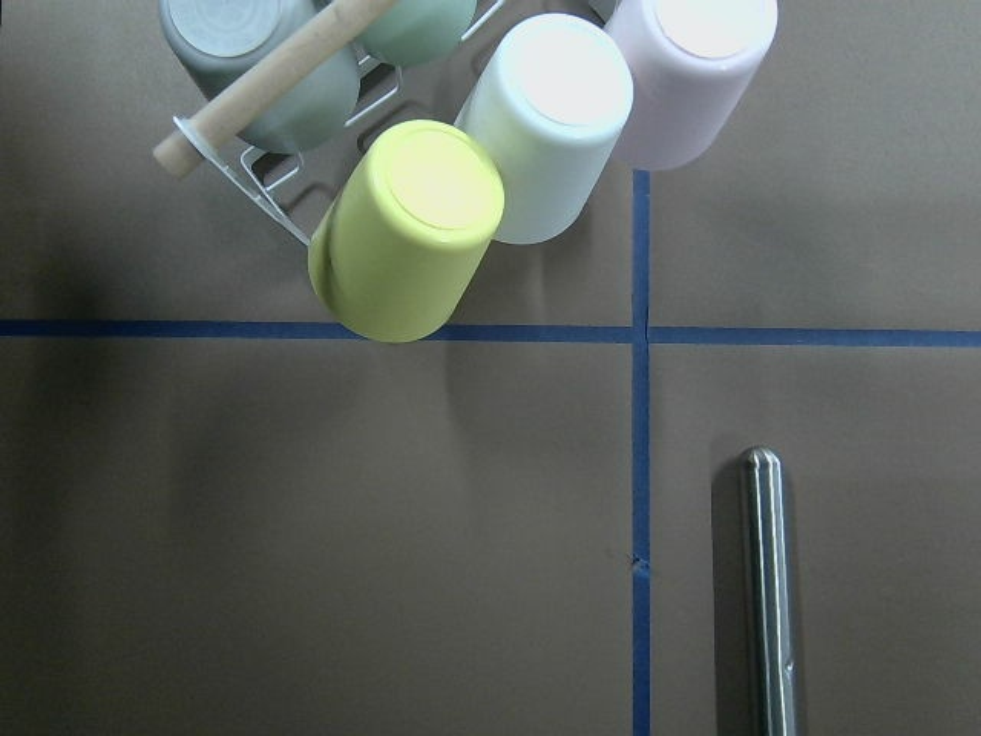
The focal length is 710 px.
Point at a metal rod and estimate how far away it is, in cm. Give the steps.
Location: (761, 463)
Edges: (754, 593), (790, 590)
Apparent size = √((790 − 754)² + (593 − 590)²) = 36 px
True size ≈ 2.1 cm
Distance = focal length × true size / apparent size = 710 × 2.1 / 36 = 41.4 cm
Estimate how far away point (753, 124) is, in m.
0.426
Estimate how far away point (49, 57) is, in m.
0.434
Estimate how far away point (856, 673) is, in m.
0.404
